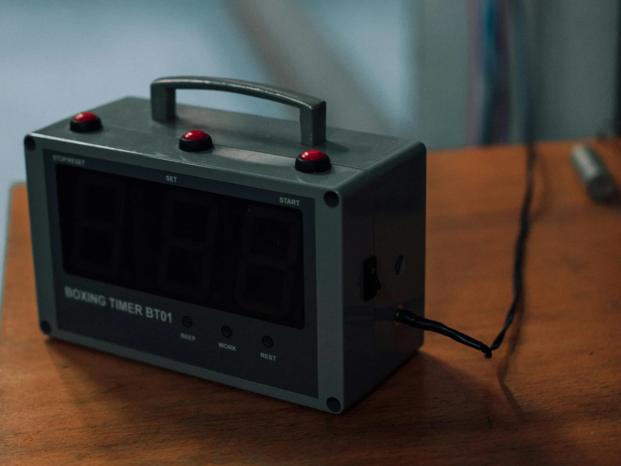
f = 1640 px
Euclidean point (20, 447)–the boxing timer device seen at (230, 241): 17.2 centimeters
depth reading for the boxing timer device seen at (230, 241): 97.9 centimeters
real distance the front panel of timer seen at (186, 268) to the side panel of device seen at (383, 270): 12.2 centimeters
